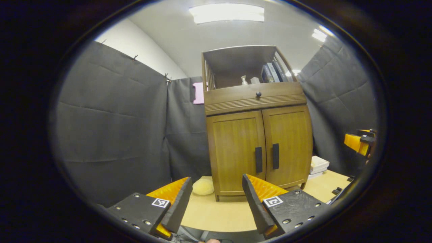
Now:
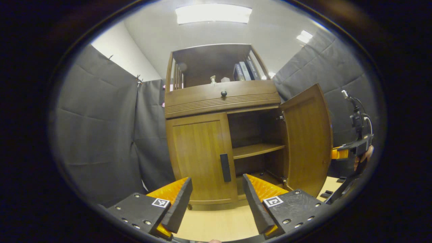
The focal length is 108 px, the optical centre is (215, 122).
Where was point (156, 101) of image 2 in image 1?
[187, 98]
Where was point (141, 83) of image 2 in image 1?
[170, 81]
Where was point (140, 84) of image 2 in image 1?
[169, 82]
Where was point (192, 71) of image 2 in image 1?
[223, 71]
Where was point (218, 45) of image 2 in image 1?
[243, 48]
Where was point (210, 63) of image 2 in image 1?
[237, 64]
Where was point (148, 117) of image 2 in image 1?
[179, 112]
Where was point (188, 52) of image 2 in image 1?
[217, 54]
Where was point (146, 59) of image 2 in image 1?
[173, 58]
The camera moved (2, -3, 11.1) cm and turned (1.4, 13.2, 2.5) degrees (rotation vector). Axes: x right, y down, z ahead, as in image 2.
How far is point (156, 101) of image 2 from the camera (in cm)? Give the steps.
Same point in image 1: (187, 98)
Lens distortion: too large to triangulate
Depth ≈ 112.4 cm
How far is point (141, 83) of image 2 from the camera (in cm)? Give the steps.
Same point in image 1: (170, 81)
Lens distortion: too large to triangulate
Depth ≈ 114.1 cm
